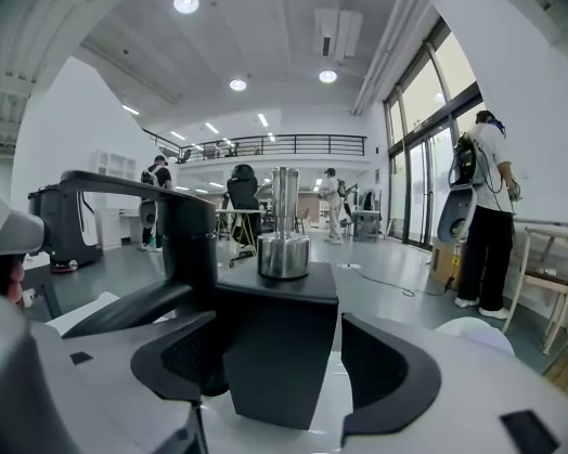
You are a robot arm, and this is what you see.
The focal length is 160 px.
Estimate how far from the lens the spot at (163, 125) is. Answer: roughly 581.2 cm
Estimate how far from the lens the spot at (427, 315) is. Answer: roughly 82.8 cm
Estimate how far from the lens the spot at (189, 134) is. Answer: roughly 621.0 cm
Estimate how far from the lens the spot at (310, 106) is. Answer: roughly 531.0 cm
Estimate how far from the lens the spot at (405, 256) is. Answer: roughly 237.9 cm
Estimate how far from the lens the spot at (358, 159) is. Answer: roughly 511.5 cm
